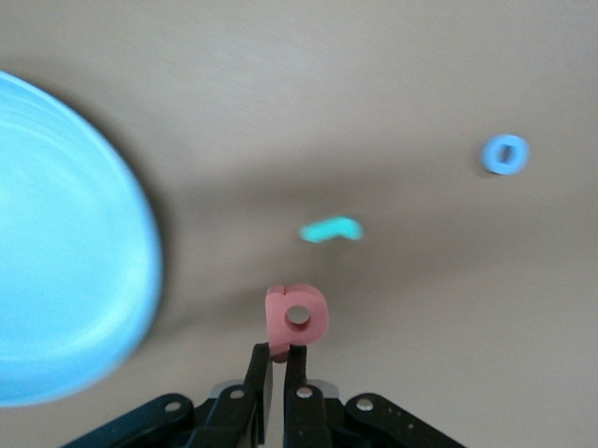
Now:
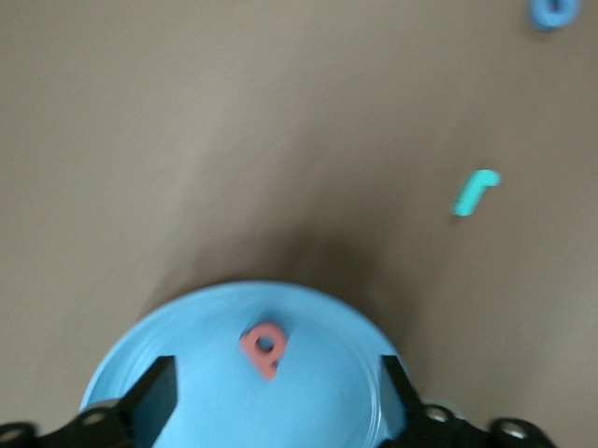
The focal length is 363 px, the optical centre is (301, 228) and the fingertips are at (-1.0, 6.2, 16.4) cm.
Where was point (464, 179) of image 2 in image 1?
[333, 215]
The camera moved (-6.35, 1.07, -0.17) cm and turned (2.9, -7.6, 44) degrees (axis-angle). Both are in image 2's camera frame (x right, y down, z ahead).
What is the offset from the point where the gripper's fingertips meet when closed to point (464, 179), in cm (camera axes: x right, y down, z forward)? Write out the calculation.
In image 1: (333, 215)
Lens distortion: small
Without the rotation = (333, 215) rotated by (-2.9, 7.6, -44) degrees = (366, 195)
Parallax in x = 366 - 464 = -98 px
Pixels from centre = 366 - 301 = 65 px
Depth = (focal length · move right - pixels from centre · move ahead) / parallax = (363 · (-6.35) - 65 · (-0.17)) / (-98) = (-2305.05 - (-11.05)) / (-98) = -2294 / (-98) = 23.4 cm
Right of the camera = (x - centre x) · depth / focal length = (464 - 301) · 23.4 / 363 = 10.5 cm
Down from the camera = (y - centre y) · depth / focal length = (179 - 228) · 23.4 / 363 = -3.2 cm
Offset = (right, down, depth) - fingertips = (10.5, -3.2, 23.4) - (-1.0, 6.2, 16.4) = (11.5, -9.4, 7.0) cm
Between the fingers? no
